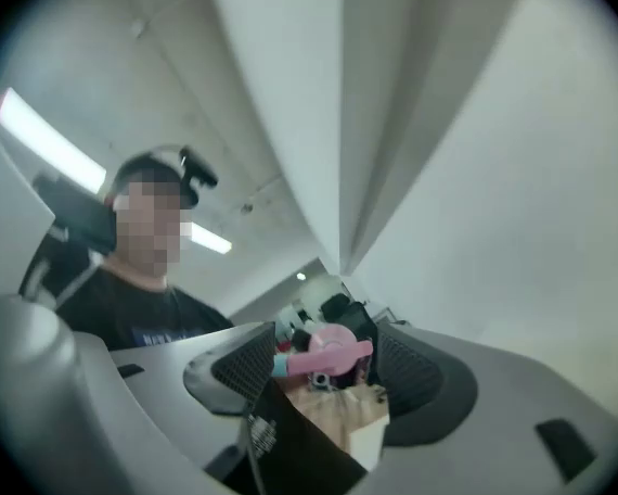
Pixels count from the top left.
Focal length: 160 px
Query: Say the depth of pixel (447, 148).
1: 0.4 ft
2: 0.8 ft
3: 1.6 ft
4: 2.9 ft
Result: 2
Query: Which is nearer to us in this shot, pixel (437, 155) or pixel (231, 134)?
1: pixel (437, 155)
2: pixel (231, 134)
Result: 1
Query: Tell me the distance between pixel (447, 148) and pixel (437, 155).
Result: 0.1 ft
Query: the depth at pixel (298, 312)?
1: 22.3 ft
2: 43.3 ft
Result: 1
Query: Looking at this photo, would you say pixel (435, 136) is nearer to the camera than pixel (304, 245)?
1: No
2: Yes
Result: 2
